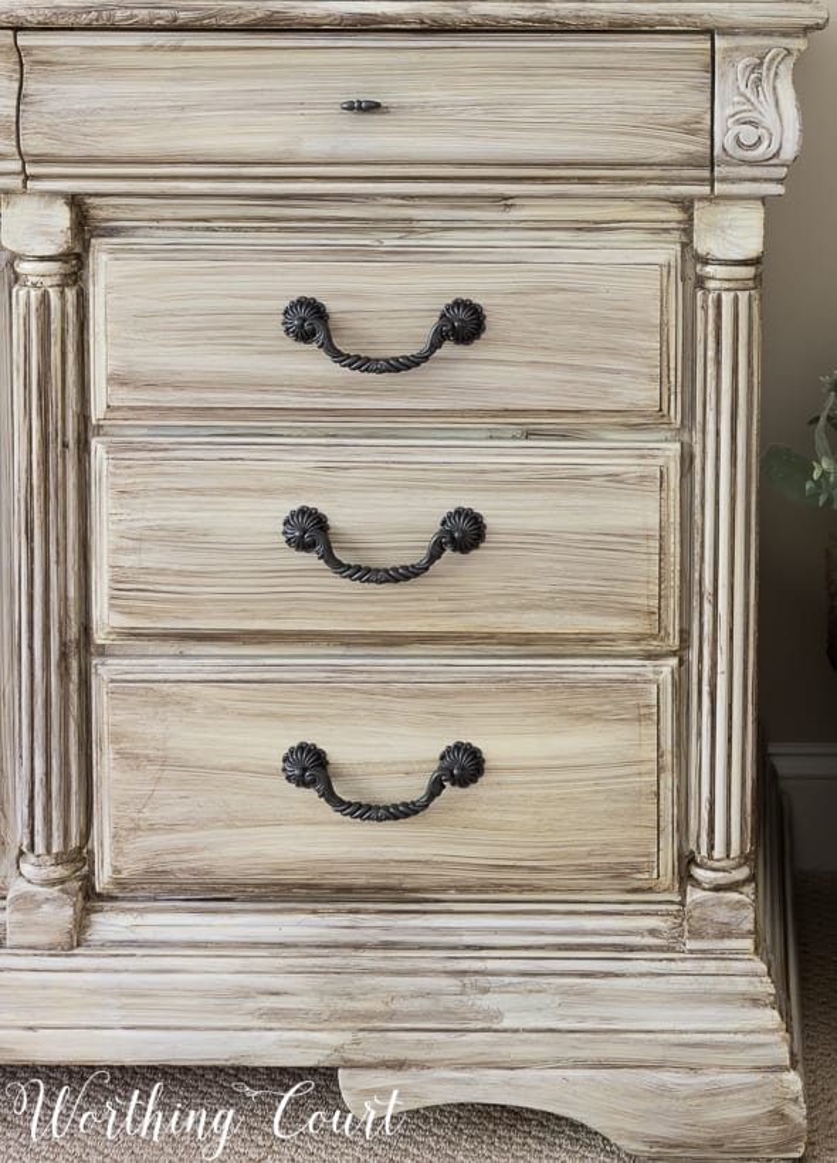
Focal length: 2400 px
gripper aperture needed for the carved scroll corner ornament seen at (763, 109) in metres? 0.04m.
How long is the fluted column seen at (724, 548), as best you can tell in metres? 0.48m.
Let me know the length of the carved scroll corner ornament seen at (763, 109). (Unit: metres) 0.07m.
